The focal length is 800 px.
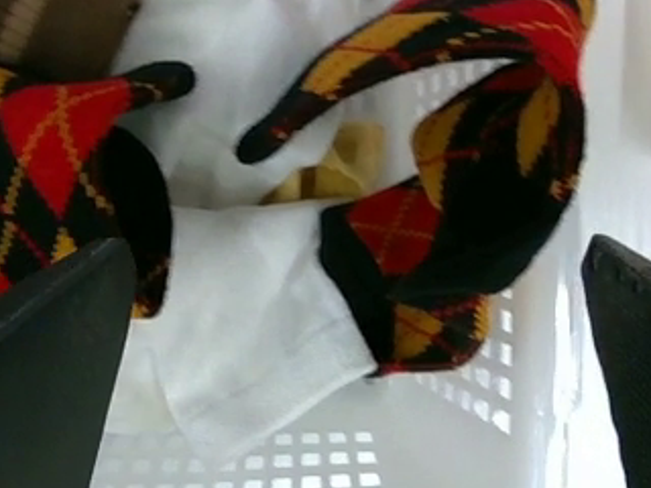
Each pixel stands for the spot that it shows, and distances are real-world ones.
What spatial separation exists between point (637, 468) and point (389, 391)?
206mm

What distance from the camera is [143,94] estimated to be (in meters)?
0.22

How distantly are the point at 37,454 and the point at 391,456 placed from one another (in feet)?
0.68

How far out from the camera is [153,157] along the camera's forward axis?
24.5 cm

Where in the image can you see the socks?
(477, 135)

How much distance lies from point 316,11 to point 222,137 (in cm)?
6.1

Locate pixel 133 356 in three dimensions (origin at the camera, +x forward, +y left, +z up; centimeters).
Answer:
(29.9, 7.0, -4.1)

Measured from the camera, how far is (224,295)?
0.30 meters

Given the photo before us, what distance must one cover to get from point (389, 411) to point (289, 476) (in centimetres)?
5.0

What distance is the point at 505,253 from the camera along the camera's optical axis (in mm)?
186

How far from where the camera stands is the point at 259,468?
299 mm

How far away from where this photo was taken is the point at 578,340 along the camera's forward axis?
0.24 m

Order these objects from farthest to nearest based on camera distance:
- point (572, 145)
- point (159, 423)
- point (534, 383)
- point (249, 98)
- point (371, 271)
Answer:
point (159, 423)
point (371, 271)
point (249, 98)
point (534, 383)
point (572, 145)

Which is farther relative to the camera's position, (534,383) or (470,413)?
(470,413)

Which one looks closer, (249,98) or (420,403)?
(249,98)

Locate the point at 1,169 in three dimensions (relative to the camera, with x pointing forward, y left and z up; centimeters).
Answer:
(21.3, 8.7, 2.0)

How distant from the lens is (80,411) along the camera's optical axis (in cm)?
12.7

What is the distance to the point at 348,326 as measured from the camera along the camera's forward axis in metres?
0.30
